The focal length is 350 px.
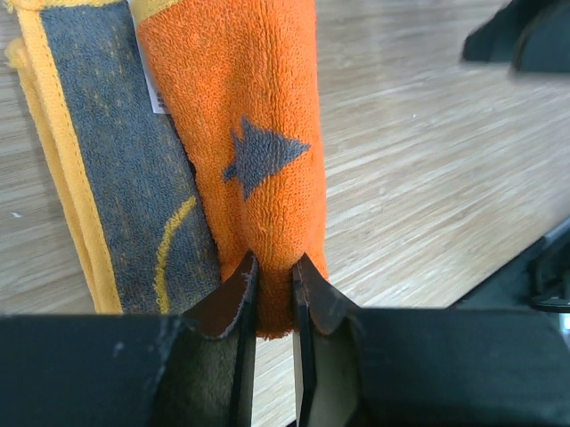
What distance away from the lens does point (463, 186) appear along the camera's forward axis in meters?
0.265

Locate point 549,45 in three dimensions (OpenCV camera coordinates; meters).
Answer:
(0.073, -0.047, 0.096)

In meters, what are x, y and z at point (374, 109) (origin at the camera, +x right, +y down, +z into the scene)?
(0.054, -0.065, 0.213)

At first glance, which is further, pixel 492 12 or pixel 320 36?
pixel 492 12

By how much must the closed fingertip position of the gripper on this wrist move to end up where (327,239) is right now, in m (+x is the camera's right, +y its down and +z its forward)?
(0.027, -0.004, 0.053)

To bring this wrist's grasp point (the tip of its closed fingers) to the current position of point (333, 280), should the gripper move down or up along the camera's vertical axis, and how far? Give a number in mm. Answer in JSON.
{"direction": "down", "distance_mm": 20}

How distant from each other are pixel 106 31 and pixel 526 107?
32.7cm

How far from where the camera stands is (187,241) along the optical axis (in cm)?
14.6

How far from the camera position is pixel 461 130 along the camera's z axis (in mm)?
258

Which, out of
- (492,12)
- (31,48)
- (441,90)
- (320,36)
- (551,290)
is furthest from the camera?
(551,290)

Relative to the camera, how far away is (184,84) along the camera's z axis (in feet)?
0.418

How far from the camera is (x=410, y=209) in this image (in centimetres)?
23.6

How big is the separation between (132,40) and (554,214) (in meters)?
0.392

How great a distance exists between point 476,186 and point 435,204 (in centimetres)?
5.1

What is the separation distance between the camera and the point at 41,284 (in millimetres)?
134

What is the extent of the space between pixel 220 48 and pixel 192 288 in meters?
0.095

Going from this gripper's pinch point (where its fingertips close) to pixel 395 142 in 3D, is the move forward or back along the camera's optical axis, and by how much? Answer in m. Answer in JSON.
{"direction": "forward", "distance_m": 0.075}

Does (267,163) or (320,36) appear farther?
(320,36)

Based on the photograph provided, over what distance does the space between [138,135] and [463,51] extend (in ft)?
0.517

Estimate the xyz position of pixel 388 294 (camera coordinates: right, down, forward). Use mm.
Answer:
(68, 53, 232)

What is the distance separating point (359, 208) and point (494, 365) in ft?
0.606

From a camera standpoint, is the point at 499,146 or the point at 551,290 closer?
the point at 499,146

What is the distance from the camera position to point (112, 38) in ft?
0.430

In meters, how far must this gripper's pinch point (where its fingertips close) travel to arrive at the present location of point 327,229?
0.060

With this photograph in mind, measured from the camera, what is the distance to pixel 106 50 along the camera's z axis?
0.428ft

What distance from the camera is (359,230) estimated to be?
215 mm

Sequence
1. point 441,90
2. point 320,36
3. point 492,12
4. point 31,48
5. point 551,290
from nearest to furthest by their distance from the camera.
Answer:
1. point 31,48
2. point 320,36
3. point 441,90
4. point 492,12
5. point 551,290
